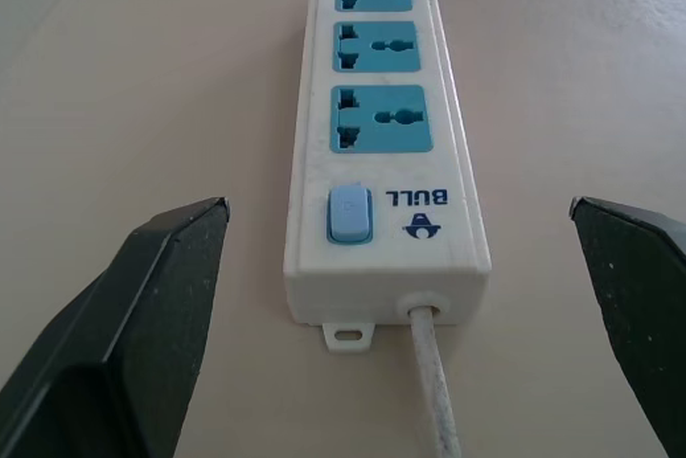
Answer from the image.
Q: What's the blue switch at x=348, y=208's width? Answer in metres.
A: Roughly 0.012 metres
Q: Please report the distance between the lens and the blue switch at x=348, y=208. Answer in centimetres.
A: Roughly 14.5 centimetres
